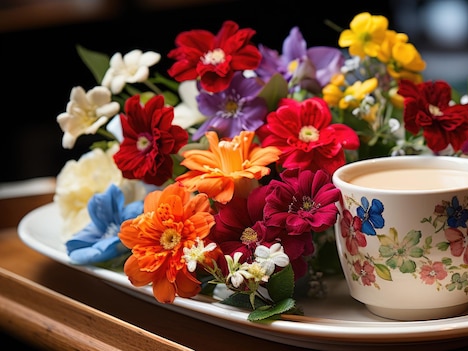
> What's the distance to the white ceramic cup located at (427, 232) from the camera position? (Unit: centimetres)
63 centimetres
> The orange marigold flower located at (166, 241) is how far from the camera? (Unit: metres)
0.65 metres
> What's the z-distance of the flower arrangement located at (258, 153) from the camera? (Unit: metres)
0.68 metres
